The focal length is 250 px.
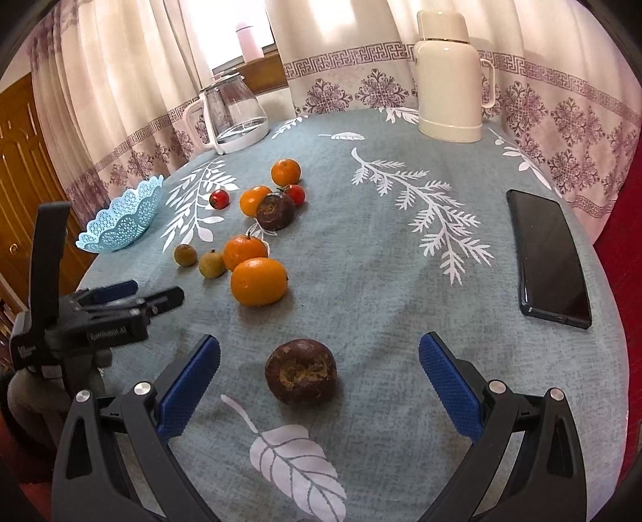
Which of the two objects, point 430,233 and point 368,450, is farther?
point 430,233

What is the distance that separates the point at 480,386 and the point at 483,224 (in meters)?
0.187

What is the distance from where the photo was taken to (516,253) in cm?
16.7

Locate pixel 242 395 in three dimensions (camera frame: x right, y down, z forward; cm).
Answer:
(-5.1, 8.7, 14.2)

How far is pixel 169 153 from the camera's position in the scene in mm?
761

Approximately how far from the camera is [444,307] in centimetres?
15.5

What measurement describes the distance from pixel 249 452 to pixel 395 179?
30.4cm

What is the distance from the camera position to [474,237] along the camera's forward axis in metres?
0.191

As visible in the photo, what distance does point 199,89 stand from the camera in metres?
0.607

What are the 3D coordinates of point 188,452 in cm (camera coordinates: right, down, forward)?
(-8.8, 12.8, 11.4)

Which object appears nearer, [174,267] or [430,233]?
[430,233]

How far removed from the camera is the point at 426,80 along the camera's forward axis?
298 mm

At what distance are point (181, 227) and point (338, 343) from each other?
299 mm

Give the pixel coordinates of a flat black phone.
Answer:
[549, 257]

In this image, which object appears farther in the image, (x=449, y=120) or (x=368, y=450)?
(x=449, y=120)

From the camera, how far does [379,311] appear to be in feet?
0.544

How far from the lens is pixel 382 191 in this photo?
10.36 inches

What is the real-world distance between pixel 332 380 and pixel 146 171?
108.8 cm
